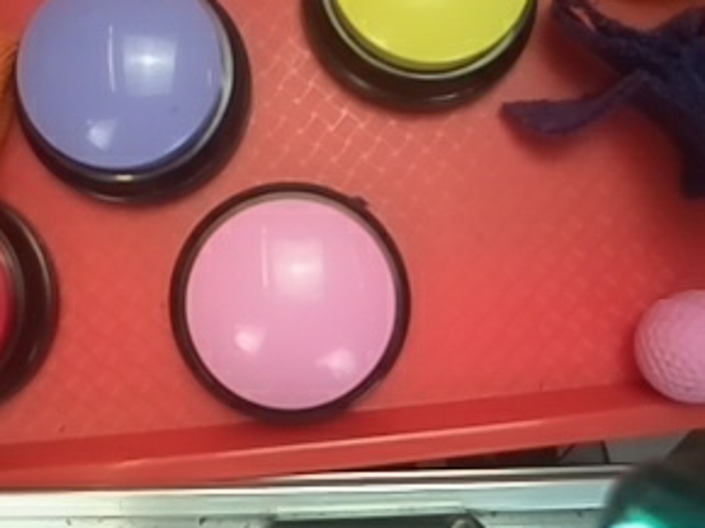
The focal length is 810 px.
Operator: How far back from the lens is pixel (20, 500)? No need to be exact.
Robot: 0.29 m
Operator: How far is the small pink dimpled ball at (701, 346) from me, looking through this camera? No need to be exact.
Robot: 0.29 m
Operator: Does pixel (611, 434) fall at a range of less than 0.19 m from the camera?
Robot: no
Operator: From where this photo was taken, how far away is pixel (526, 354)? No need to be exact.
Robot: 0.31 m
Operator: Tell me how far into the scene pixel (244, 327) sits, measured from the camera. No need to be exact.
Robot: 0.27 m
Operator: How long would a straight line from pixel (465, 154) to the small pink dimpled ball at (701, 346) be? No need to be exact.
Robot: 0.11 m
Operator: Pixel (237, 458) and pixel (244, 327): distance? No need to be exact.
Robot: 0.05 m
